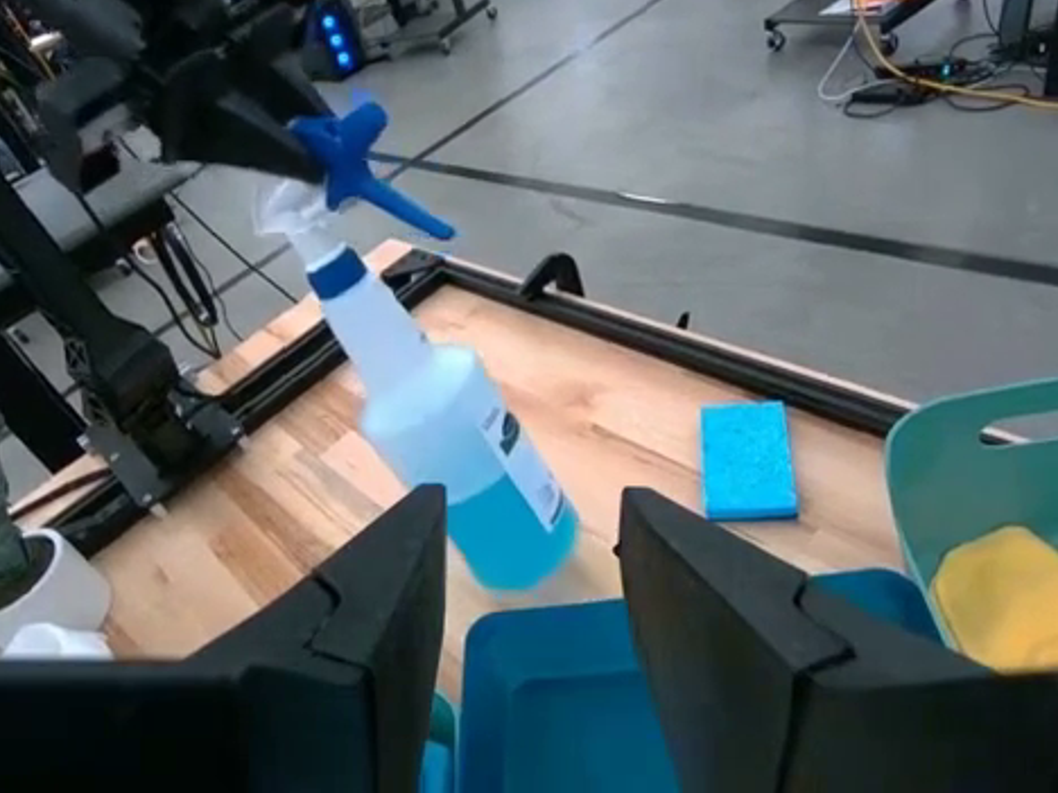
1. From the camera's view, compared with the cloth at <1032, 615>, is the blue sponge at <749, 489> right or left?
left
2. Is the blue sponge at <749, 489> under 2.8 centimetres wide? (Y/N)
N
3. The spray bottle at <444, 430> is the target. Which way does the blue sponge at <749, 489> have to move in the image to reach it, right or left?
left
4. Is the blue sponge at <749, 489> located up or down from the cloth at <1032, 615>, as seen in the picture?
up
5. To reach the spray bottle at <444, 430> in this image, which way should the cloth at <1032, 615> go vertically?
up
